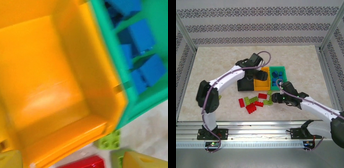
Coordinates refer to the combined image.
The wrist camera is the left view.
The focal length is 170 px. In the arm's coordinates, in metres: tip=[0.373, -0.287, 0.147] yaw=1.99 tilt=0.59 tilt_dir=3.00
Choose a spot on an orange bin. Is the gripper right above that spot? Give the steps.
Orange bin: pixel (82, 71)
Going straight down, the gripper lands at: (38, 128)
Gap right in the image ~ 0.045 m
Gap up in the image ~ 0.070 m
Image right, in the arm's axes = (cos(yaw), sin(yaw)) = (cos(1.99), sin(1.99)) = (-0.407, 0.913)
Image up, in the arm's axes = (-sin(yaw), cos(yaw)) = (-0.913, -0.407)
Move = gap right * image right + gap up * image up = 0.045 * (-0.407, 0.913) + 0.070 * (-0.913, -0.407) = (-0.082, 0.013) m
Goal = tip + move = (0.373, -0.287) + (-0.082, 0.013) = (0.291, -0.274) m
Distance to move = sqrt((-0.082)**2 + 0.013**2) = 0.083 m
Lined up (within 0.02 m)? 0.083 >= 0.02, so no
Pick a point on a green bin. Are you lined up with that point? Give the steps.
Green bin: pixel (163, 94)
Going straight down, the gripper lands at: (38, 128)
Gap right in the image ~ 0.161 m
Gap up in the image ~ 0.044 m
Image right, in the arm's axes = (cos(yaw), sin(yaw)) = (cos(1.99), sin(1.99)) = (-0.407, 0.913)
Image up, in the arm's axes = (-sin(yaw), cos(yaw)) = (-0.913, -0.407)
Move = gap right * image right + gap up * image up = 0.161 * (-0.407, 0.913) + 0.044 * (-0.913, -0.407) = (-0.106, 0.129) m
Goal = tip + move = (0.373, -0.287) + (-0.106, 0.129) = (0.267, -0.158) m
Distance to move = sqrt((-0.106)**2 + 0.129**2) = 0.167 m
Lined up (within 0.02 m)? 0.167 >= 0.02, so no
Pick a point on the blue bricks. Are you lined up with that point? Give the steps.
Blue bricks: pixel (142, 35)
Going straight down, the gripper lands at: (38, 128)
Gap right in the image ~ 0.130 m
Gap up in the image ~ 0.124 m
Image right, in the arm's axes = (cos(yaw), sin(yaw)) = (cos(1.99), sin(1.99)) = (-0.407, 0.913)
Image up, in the arm's axes = (-sin(yaw), cos(yaw)) = (-0.913, -0.407)
Move = gap right * image right + gap up * image up = 0.130 * (-0.407, 0.913) + 0.124 * (-0.913, -0.407) = (-0.166, 0.068) m
Goal = tip + move = (0.373, -0.287) + (-0.166, 0.068) = (0.207, -0.219) m
Distance to move = sqrt((-0.166)**2 + 0.068**2) = 0.179 m
Lined up (within 0.02 m)? 0.179 >= 0.02, so no
